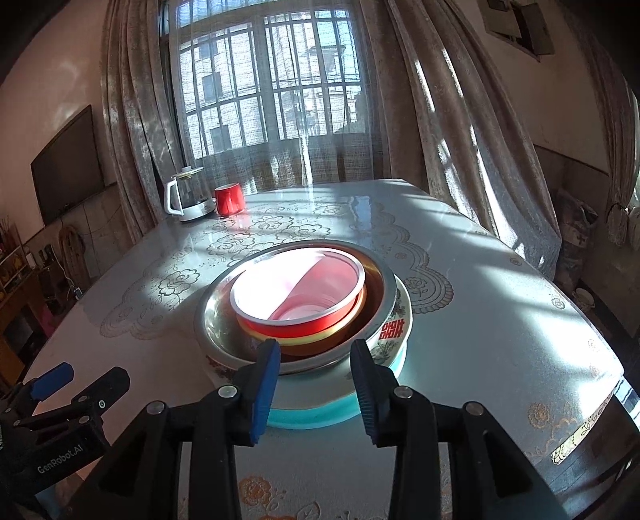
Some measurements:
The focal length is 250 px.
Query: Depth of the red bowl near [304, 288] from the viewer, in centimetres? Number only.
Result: 25.9
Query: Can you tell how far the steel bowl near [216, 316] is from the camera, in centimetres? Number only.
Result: 20.9
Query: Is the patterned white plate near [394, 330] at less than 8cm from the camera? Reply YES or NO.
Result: NO
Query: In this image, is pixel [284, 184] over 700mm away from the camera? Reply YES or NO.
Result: YES
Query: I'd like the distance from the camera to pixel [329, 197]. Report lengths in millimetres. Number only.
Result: 738
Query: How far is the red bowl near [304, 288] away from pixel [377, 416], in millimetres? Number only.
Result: 195
